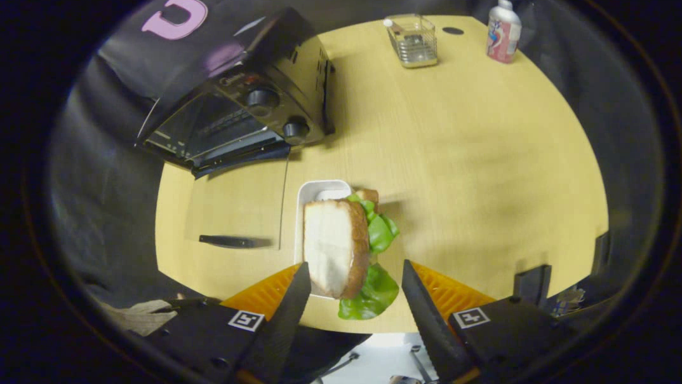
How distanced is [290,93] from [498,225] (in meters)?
0.322

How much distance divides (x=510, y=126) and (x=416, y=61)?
0.713 ft

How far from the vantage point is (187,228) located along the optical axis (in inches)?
16.38

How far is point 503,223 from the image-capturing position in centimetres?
21.4

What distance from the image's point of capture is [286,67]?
0.189 m

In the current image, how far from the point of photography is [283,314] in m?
0.084

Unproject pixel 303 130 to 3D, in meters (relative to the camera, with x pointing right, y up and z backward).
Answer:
(-0.052, 0.093, -0.265)

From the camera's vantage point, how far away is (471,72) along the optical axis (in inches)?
10.85

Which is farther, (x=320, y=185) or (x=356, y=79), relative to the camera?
(x=356, y=79)

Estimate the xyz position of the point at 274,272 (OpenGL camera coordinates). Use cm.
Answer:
(-11.4, -15.2, -31.0)

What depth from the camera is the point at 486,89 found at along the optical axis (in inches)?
10.20

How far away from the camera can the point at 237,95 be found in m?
0.188

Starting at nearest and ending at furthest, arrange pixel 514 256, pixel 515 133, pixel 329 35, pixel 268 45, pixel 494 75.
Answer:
pixel 268 45 < pixel 514 256 < pixel 515 133 < pixel 494 75 < pixel 329 35

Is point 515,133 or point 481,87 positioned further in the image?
point 481,87

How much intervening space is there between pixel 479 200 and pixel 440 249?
9.2 centimetres

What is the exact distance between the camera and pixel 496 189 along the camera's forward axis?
0.228 meters

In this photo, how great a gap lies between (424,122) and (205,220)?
0.489m

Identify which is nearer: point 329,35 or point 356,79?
point 356,79

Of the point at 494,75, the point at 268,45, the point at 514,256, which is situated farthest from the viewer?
the point at 494,75

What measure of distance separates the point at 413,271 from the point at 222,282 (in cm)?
40.2

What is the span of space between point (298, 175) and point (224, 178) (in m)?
0.191

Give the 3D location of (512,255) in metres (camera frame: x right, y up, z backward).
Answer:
(0.228, -0.102, -0.198)

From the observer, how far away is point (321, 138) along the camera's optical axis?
0.337 metres
